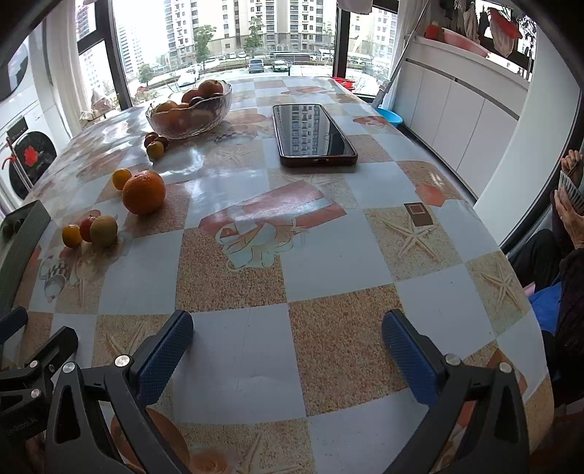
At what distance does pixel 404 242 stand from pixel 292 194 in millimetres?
92

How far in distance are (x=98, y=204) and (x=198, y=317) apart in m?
0.19

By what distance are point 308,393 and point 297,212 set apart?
11.8cm

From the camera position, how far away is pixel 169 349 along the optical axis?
8.2cm

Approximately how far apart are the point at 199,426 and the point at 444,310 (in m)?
0.15

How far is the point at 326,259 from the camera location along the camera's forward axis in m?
0.14

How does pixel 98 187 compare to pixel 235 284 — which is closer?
pixel 235 284

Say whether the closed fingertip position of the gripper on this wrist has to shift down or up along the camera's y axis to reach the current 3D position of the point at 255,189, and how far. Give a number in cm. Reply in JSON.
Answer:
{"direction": "up", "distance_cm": 8.5}

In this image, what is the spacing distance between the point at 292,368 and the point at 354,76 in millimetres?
2213

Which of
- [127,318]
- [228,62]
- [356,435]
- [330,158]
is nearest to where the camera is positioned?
[356,435]

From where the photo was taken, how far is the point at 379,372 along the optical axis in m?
0.10

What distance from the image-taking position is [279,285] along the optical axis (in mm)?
127

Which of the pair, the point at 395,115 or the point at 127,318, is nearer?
the point at 127,318

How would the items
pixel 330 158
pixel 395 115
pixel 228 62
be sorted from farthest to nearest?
pixel 228 62 > pixel 395 115 > pixel 330 158

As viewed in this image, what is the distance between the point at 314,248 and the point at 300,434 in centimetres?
10.8

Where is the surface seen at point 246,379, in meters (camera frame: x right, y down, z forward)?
(-0.020, 0.064, 0.096)

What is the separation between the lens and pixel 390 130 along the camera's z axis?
0.819 feet

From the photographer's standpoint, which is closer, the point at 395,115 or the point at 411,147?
the point at 411,147

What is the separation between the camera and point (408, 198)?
16.9 centimetres

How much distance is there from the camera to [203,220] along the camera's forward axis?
0.514 feet

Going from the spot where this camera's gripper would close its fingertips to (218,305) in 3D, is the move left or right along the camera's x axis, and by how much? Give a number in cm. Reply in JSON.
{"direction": "left", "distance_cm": 3.9}

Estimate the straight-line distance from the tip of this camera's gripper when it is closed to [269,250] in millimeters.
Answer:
40

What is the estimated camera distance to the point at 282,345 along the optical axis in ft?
0.35

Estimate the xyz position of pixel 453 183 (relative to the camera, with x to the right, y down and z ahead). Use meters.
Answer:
(1.064, -0.422, 1.094)

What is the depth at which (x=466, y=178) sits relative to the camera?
3.224 feet

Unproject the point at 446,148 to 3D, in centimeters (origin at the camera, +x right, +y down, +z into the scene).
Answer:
(103.8, -65.3, 106.9)

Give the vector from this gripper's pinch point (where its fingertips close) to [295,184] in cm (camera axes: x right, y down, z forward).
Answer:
(0.6, -9.0, 5.0)
